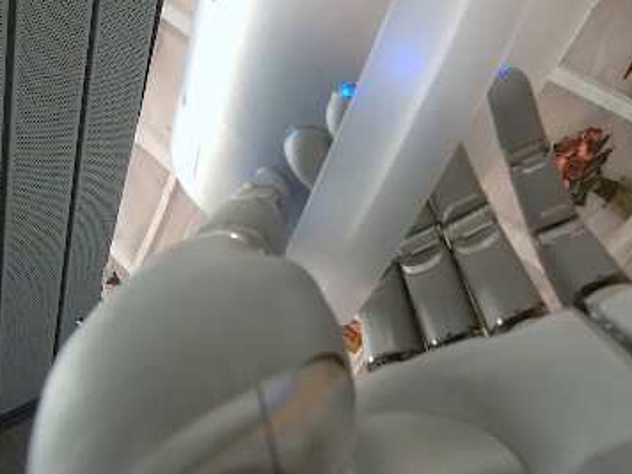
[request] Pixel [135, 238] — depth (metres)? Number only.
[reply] 0.85
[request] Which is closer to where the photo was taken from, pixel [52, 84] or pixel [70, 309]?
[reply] pixel [52, 84]
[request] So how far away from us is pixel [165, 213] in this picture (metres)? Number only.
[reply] 0.80
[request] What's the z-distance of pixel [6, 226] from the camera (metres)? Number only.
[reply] 1.41
